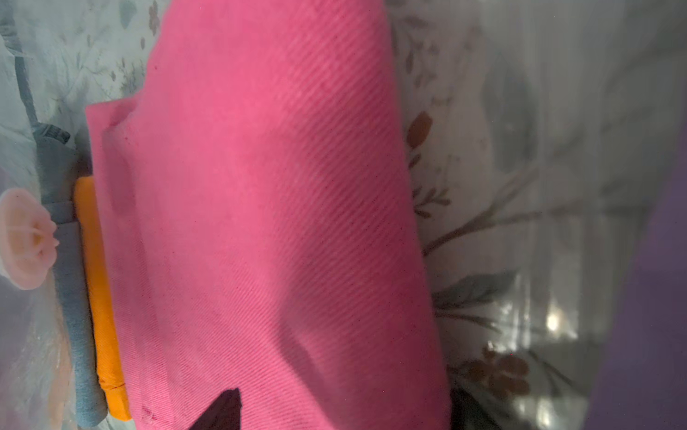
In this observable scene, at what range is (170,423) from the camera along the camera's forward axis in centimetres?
19.3

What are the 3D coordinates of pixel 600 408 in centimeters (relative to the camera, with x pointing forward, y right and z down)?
(6.9, 6.0, 4.2)

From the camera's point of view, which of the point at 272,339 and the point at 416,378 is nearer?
the point at 416,378

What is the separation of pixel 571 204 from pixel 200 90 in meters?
0.110

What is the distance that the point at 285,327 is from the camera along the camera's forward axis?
0.102 meters

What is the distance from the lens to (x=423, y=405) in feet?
0.269

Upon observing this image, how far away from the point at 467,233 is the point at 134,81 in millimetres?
244

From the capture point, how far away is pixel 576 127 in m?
0.066

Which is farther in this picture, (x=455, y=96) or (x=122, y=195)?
(x=122, y=195)

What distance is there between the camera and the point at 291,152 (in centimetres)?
8.5

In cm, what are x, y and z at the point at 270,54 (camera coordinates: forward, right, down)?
(8.3, -1.9, -3.8)

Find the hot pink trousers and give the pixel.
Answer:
(263, 199)

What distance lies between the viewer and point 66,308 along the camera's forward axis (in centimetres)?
28.9

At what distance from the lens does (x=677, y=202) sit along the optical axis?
5.8 centimetres

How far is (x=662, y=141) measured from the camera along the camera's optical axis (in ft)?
0.191

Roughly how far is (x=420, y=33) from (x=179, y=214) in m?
0.119

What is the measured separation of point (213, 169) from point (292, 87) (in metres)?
0.047

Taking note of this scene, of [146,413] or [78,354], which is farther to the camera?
[78,354]
